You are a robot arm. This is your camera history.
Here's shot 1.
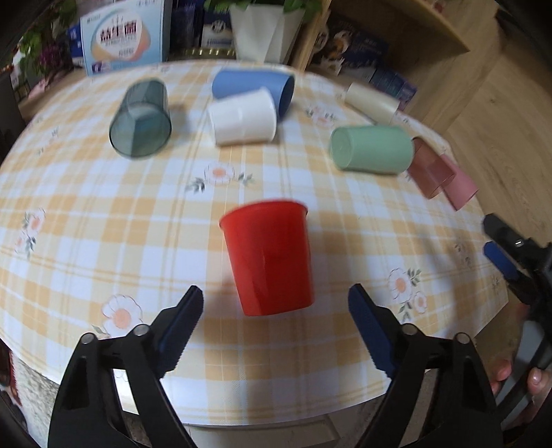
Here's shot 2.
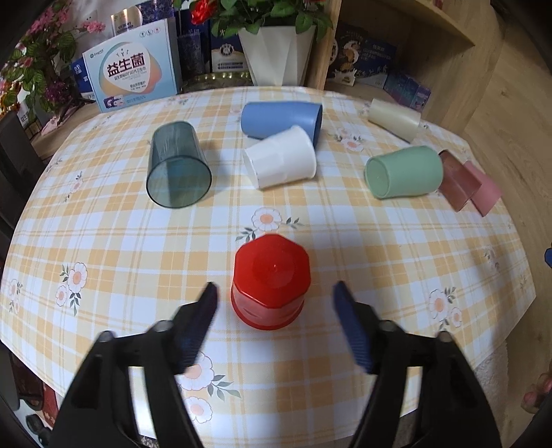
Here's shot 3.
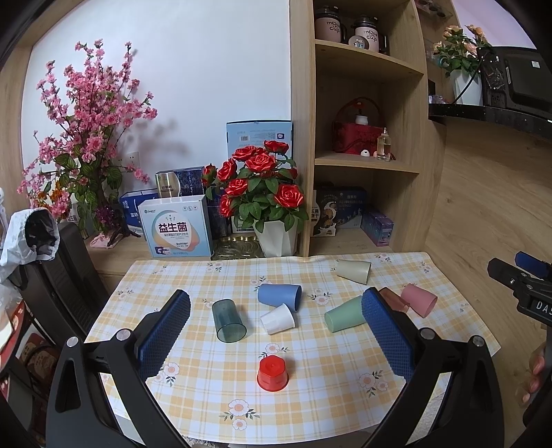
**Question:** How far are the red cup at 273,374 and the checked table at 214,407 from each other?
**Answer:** Roughly 14 cm

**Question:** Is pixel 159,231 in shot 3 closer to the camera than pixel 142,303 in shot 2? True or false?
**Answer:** False

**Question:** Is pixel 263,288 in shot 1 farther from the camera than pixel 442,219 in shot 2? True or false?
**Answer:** False

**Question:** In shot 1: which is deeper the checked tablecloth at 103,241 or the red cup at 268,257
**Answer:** The checked tablecloth

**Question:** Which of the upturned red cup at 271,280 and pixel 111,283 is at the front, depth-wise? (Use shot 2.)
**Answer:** The upturned red cup at 271,280

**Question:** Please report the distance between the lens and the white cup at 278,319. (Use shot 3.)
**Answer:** Roughly 45 cm

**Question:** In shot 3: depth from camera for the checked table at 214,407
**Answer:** Roughly 29 cm

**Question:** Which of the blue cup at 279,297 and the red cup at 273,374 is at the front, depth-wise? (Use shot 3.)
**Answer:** The red cup

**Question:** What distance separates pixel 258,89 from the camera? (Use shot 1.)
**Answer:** Roughly 22 cm

